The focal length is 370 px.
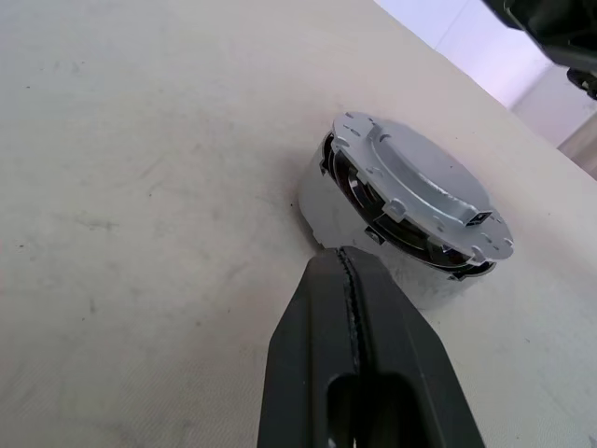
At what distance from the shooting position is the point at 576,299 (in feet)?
0.807

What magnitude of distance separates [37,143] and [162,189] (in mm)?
47

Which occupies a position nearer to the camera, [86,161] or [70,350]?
[70,350]

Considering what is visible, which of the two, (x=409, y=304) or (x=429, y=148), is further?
(x=429, y=148)

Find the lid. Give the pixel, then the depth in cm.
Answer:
[420, 182], 14.8 cm

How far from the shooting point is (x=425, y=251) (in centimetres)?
13.6

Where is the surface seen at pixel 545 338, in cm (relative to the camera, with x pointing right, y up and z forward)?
(13.5, -6.2, 19.9)

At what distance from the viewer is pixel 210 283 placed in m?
0.128

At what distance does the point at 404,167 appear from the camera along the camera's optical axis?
0.498 feet

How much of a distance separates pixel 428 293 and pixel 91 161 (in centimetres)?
14.2

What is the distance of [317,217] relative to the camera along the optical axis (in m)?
0.158

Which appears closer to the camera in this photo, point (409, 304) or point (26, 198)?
point (409, 304)

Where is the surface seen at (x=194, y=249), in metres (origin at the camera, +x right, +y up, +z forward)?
(-0.039, -0.009, 0.135)

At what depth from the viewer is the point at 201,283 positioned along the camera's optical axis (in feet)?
0.415

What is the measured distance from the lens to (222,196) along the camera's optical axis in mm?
159

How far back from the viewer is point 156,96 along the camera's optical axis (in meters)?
0.183

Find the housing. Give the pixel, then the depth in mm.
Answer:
[322, 200], 154 mm

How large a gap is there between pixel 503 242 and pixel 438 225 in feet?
0.129

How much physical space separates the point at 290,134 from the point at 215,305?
12.3cm
